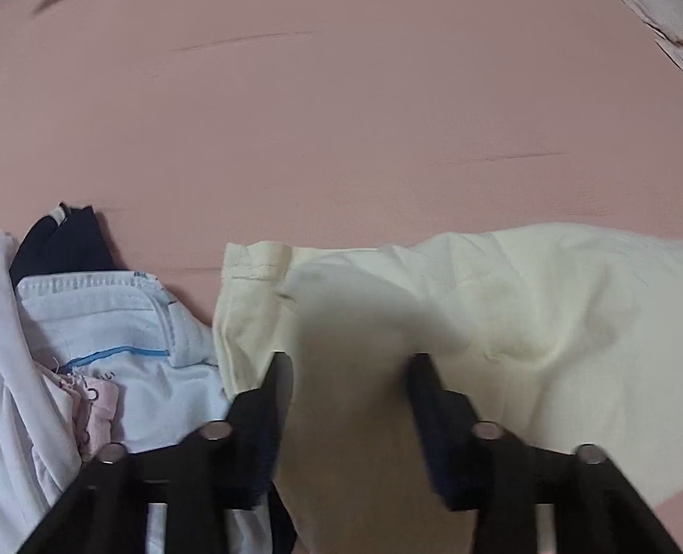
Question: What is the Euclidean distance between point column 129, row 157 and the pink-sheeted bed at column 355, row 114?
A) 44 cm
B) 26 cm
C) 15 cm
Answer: C

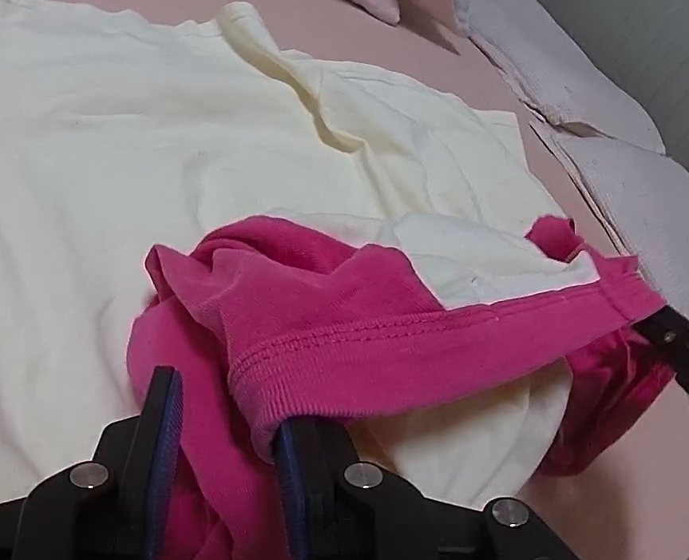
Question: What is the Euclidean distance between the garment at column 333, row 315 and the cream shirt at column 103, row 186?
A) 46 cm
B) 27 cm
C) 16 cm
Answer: C

